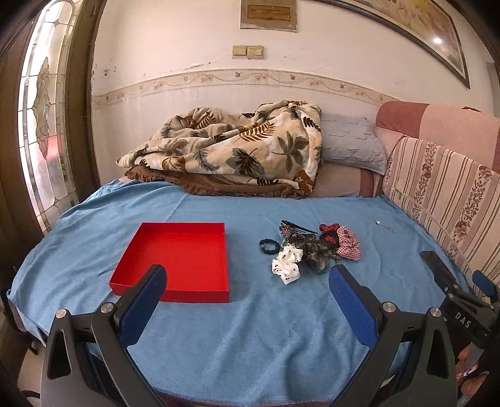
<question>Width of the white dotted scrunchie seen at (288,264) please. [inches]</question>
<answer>about 2.8 in</answer>
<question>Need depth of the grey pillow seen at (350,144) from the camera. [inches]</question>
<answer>about 28.6 in</answer>
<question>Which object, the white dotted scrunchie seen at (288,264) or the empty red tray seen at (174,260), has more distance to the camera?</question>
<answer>the empty red tray</answer>
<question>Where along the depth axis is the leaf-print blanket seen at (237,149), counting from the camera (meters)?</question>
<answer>about 0.705 m</answer>
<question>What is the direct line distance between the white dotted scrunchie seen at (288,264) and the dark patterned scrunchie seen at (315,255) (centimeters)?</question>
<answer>about 8.2 cm</answer>
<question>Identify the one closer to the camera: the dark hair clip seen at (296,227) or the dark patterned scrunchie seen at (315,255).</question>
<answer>the dark patterned scrunchie</answer>
